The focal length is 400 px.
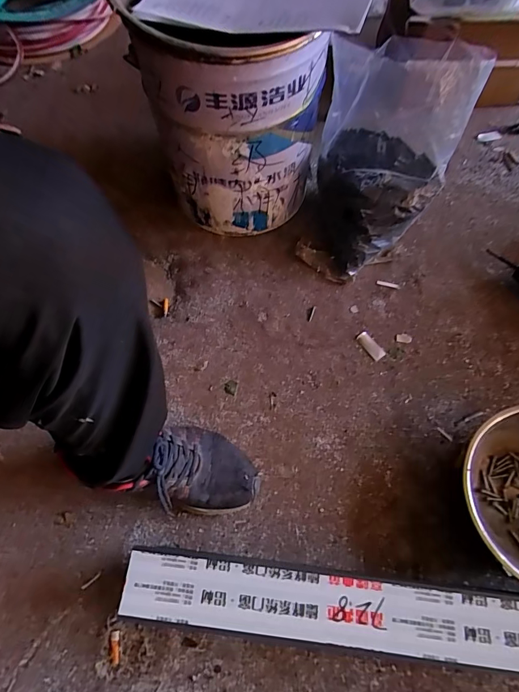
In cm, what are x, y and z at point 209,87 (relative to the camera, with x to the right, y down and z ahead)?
(-6.5, -33.7, 52.0)

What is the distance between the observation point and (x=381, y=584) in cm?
45.6

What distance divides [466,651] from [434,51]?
78.4 centimetres

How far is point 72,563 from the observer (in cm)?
55.0

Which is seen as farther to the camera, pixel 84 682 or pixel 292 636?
pixel 84 682

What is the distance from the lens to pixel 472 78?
0.499m

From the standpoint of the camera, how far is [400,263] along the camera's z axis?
2.447 ft

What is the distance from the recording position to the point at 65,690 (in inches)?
19.35

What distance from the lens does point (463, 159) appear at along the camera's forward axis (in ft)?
2.803

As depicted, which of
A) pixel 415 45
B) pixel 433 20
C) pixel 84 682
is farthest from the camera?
pixel 433 20

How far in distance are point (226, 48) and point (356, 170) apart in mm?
268

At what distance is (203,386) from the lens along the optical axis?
0.661 m

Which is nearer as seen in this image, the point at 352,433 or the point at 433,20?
the point at 352,433

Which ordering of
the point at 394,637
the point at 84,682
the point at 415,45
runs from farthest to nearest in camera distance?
the point at 415,45, the point at 84,682, the point at 394,637

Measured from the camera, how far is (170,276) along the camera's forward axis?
29.36 inches

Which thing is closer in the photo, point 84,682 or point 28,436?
point 84,682

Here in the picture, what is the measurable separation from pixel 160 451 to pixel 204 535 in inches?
5.88

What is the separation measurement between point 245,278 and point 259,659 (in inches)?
22.68

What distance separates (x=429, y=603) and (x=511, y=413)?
0.273m

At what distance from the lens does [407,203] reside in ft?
2.141

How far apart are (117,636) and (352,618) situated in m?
0.303

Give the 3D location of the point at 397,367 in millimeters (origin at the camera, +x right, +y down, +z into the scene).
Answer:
(231, 37, 670)

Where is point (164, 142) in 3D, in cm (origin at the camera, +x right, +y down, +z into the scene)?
(-15.2, -32.4, 63.7)
